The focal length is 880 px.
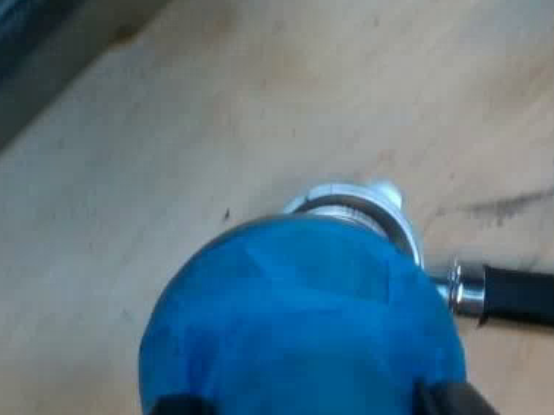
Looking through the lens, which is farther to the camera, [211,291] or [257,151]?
[257,151]

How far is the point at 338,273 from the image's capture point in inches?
4.97

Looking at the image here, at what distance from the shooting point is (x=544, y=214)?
378mm

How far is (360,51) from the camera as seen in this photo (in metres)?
0.38

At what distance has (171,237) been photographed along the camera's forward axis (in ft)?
1.11

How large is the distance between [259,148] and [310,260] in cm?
23.3

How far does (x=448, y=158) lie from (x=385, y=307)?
259mm

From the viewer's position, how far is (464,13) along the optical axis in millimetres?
396

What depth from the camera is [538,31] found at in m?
0.40

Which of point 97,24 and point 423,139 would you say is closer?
point 97,24

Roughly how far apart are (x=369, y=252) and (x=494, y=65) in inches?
11.12

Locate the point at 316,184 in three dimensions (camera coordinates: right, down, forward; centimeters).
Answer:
(1.6, -0.9, 35.9)

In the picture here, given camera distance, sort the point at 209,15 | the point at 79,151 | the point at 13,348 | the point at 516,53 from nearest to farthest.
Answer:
the point at 13,348 → the point at 79,151 → the point at 209,15 → the point at 516,53

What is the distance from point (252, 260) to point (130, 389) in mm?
206

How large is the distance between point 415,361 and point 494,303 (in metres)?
0.22

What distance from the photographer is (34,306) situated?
32.2 cm

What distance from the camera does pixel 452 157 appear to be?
37.6 cm

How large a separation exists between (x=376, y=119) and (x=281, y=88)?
0.04 metres

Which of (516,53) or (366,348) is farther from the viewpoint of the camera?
(516,53)

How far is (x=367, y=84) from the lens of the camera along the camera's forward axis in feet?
1.24

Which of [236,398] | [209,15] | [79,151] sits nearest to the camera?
[236,398]

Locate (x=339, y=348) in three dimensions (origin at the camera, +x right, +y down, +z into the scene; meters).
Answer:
(0.008, 0.018, 0.112)

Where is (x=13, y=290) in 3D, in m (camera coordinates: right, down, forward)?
(-0.095, 0.030, 0.322)
